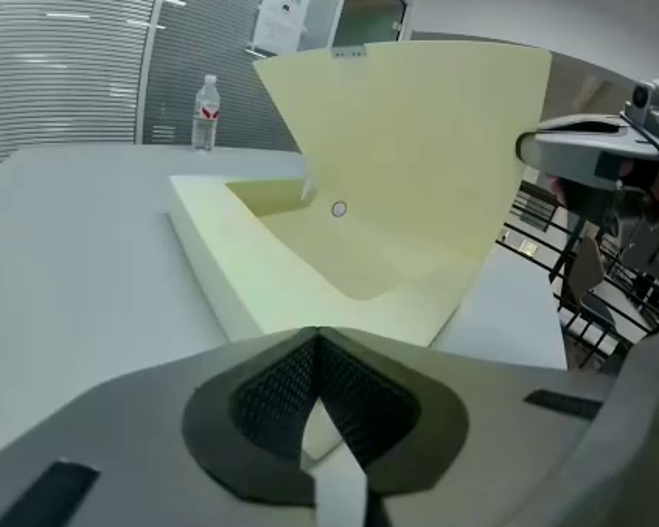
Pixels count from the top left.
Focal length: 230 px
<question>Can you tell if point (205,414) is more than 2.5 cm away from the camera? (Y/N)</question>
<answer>Y.</answer>
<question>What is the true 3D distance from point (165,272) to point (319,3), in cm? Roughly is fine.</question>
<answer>Approx. 179 cm.</answer>
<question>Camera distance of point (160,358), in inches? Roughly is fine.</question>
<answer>Approx. 5 in.</answer>
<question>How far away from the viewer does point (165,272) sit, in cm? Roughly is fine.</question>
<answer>Approx. 20 cm.</answer>
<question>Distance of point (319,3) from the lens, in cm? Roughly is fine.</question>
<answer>Approx. 92 cm.</answer>
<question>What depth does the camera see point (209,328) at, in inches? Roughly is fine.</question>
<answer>Approx. 7 in.</answer>
